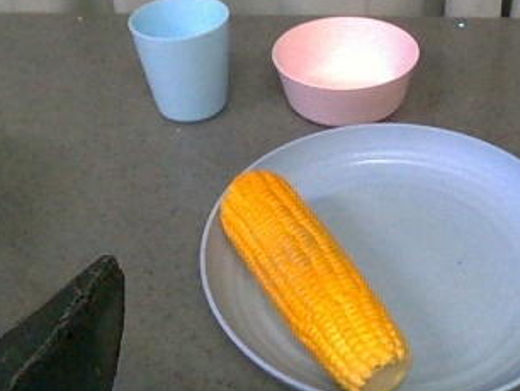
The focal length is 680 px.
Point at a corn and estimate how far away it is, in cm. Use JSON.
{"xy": [320, 291], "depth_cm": 33.9}
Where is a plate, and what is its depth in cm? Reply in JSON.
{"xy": [468, 243], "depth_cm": 42.7}
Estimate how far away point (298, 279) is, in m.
0.349
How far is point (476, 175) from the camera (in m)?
0.466
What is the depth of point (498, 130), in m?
0.539
